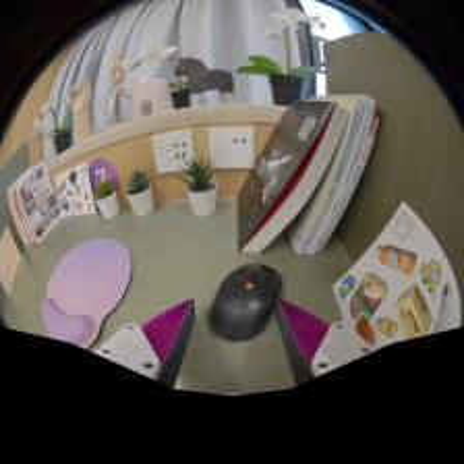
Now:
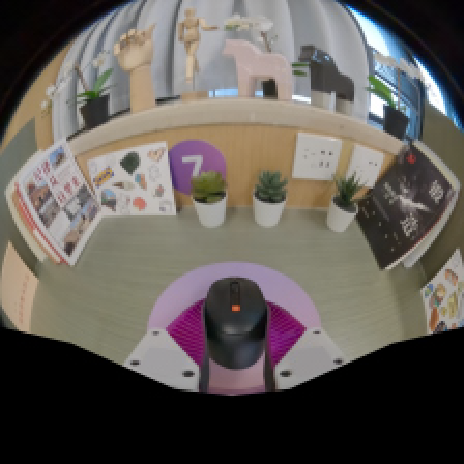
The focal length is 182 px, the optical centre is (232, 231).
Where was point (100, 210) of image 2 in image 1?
[61, 211]
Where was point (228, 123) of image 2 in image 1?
[112, 143]
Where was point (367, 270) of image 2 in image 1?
[215, 250]
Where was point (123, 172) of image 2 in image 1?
[70, 184]
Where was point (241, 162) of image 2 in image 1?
[124, 168]
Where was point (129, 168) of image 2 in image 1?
[72, 181]
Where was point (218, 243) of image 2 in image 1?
[105, 227]
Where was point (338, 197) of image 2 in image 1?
[195, 182]
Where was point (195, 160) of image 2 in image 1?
[101, 172]
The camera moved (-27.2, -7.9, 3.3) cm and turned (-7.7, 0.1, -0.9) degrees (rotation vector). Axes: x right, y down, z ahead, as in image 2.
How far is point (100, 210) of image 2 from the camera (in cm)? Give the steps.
Match in image 1: (61, 211)
Lens distortion: too large to triangulate
Depth by eye ≈ 36.0 cm
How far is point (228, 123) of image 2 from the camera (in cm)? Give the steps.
Match in image 1: (112, 143)
Lens distortion: too large to triangulate
Depth by eye ≈ 25.3 cm
